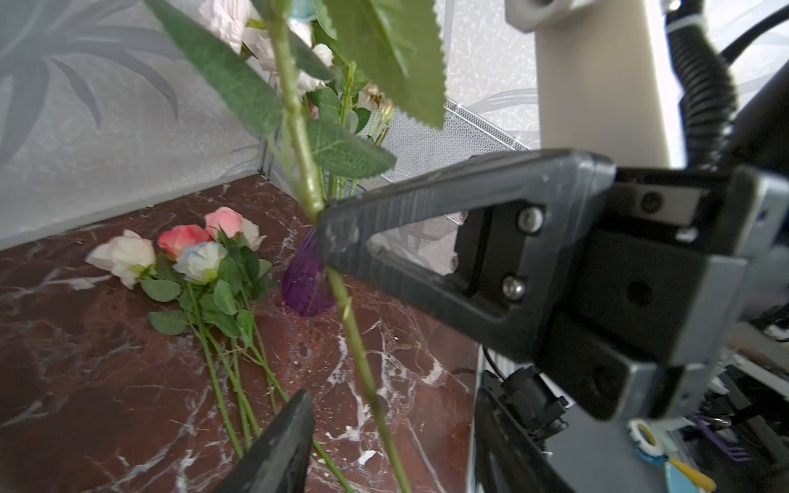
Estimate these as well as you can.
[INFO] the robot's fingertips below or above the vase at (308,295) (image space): below
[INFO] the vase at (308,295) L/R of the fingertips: left
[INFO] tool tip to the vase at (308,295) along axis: 32.8 centimeters
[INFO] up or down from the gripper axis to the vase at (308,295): down
